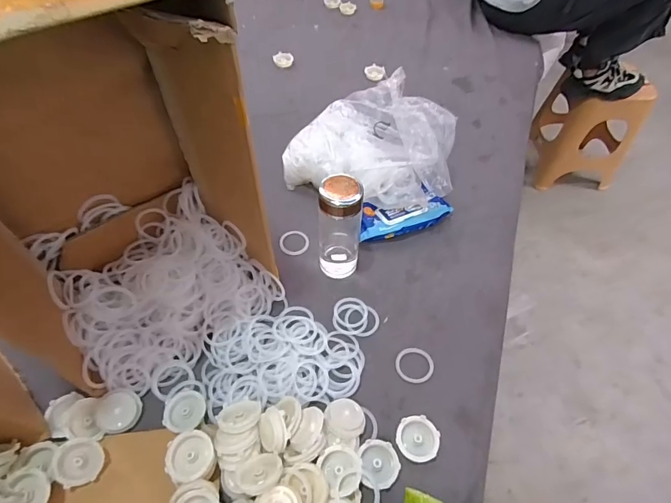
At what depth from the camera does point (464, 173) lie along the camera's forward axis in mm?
918

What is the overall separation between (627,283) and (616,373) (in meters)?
0.40

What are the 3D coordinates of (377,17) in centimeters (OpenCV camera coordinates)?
(14.7, -81.1, 138.3)

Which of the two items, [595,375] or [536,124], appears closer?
[595,375]

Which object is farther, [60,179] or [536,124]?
[536,124]

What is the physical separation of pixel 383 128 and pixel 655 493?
1285 millimetres

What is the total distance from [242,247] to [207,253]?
0.06 m

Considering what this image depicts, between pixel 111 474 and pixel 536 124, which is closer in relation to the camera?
pixel 111 474

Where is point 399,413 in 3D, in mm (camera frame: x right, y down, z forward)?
(95, 240, 590)

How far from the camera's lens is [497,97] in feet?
3.64

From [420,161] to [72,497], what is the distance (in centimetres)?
71.8

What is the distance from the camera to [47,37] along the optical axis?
462mm

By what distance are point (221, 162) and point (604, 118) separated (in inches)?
72.57

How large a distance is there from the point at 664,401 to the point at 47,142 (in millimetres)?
1880

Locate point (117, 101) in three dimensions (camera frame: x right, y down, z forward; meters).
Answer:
(-0.300, -0.207, 0.547)

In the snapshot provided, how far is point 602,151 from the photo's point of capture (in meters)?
1.93

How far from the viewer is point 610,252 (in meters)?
1.74

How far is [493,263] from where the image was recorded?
743 millimetres

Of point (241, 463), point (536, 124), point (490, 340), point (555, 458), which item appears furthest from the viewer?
point (536, 124)

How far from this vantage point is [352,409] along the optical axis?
22.33 inches

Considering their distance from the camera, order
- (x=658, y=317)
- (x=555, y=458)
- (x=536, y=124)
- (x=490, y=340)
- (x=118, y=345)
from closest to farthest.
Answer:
1. (x=118, y=345)
2. (x=490, y=340)
3. (x=555, y=458)
4. (x=658, y=317)
5. (x=536, y=124)

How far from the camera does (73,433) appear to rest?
54.6 centimetres

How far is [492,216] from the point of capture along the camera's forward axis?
0.81 meters
